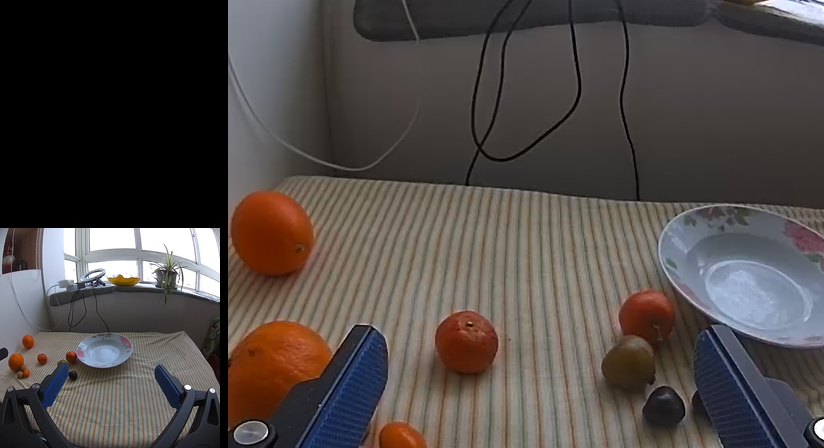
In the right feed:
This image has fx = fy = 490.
1. Measured side to side, is the tangerine at pixel (467,342) larger than 20mm? Yes or no?
Yes.
2. Tell me which of the greenish fruit at pixel (629,362) and the small kumquat-like fruit at pixel (403,446) sits nearer to the lens.
The small kumquat-like fruit.
3. What is the direct line distance between the small kumquat-like fruit at pixel (403,446) and the big orange at pixel (270,370) (millimetres)?
Roughly 76mm.
